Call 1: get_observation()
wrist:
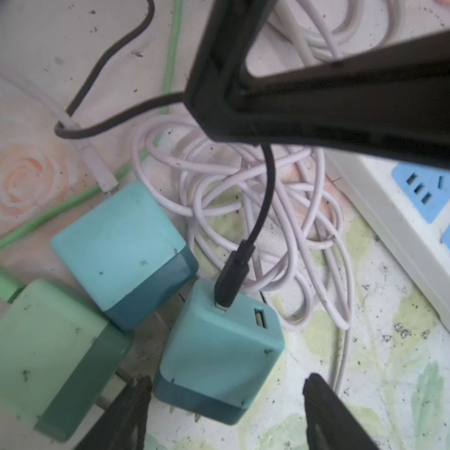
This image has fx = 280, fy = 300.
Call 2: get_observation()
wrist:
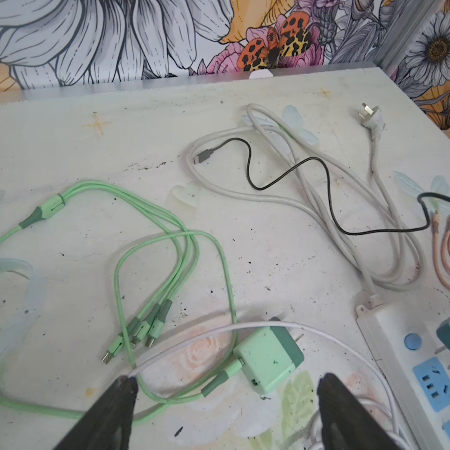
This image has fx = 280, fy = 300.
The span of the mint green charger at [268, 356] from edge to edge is 4.9cm.
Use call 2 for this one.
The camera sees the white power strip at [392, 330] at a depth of 25.6cm.
